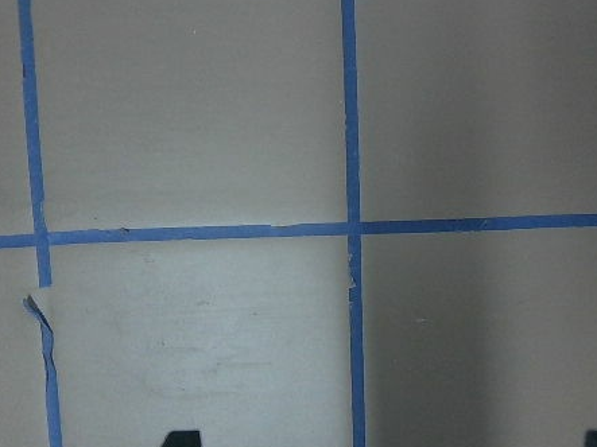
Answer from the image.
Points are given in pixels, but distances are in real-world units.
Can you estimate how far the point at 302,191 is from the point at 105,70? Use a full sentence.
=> The straight-line distance between the point at 105,70 and the point at 302,191 is 17.3 centimetres.
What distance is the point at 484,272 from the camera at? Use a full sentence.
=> The photo places the point at 484,272 at a depth of 47.8 centimetres.
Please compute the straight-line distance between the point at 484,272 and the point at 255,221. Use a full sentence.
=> The distance of the point at 484,272 from the point at 255,221 is about 18.3 centimetres.
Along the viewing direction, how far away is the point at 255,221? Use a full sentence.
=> Seen from the camera, the point at 255,221 lies at a depth of 48.4 centimetres.
